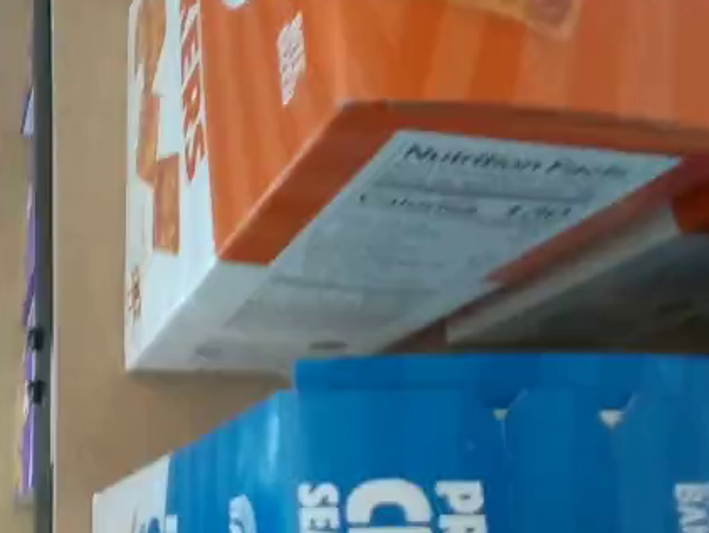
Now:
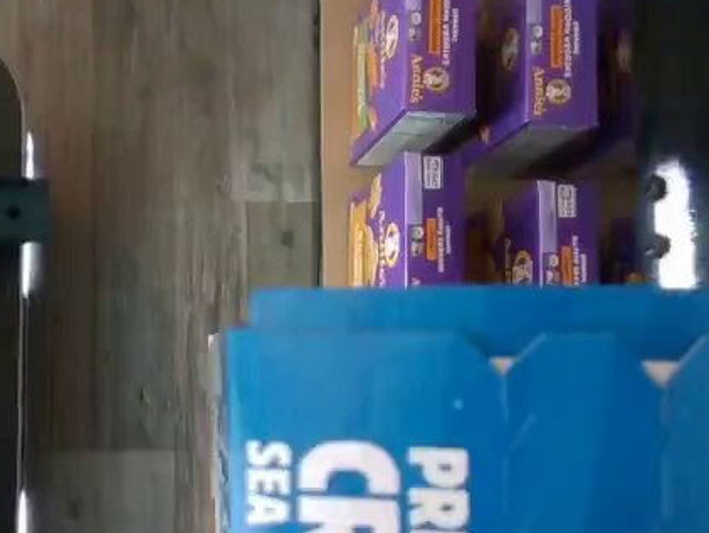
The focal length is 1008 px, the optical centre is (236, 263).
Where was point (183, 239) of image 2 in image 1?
out of view
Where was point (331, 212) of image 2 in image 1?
[2, 374]
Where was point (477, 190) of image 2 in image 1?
hidden
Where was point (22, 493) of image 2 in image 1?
out of view
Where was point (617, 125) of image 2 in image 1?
hidden
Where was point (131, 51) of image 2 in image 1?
out of view
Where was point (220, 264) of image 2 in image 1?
out of view
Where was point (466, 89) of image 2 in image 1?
hidden
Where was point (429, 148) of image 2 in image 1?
hidden
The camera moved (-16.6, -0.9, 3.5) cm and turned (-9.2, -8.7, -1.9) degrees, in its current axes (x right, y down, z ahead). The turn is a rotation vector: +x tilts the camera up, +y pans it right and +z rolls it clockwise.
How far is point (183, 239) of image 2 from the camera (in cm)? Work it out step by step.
Same point in image 1: out of view, so can't triangulate
Estimated depth ~ 101.0 cm
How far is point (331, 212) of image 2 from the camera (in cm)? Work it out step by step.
Same point in image 1: (2, 374)
Lens distortion: small
With the camera's turn undone = (2, 374) rotated by (9.2, 8.7, 1.9) degrees = (159, 206)
Shift in x = 159 - 331 = -172 px
Pixels from centre = 159 - 236 = -77 px
Depth = (focal length * move right - pixels from centre * move ahead) / shift = (1008 * (-16.6) - (-77) * 3.5) / (-172) = (-16732.8 - (-269.5)) / (-172) = -16463.3 / (-172) = 95.7 cm
